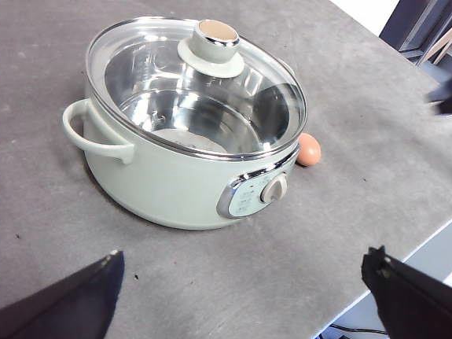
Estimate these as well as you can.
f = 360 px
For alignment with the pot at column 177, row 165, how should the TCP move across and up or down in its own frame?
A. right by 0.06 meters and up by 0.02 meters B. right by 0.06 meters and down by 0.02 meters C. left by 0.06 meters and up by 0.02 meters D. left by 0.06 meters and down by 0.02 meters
D
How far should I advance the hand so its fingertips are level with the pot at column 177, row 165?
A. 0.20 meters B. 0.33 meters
A
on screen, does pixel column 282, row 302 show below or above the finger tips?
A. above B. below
B
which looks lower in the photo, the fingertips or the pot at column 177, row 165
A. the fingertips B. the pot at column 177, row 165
A
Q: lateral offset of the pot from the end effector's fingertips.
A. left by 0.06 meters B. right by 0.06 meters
A
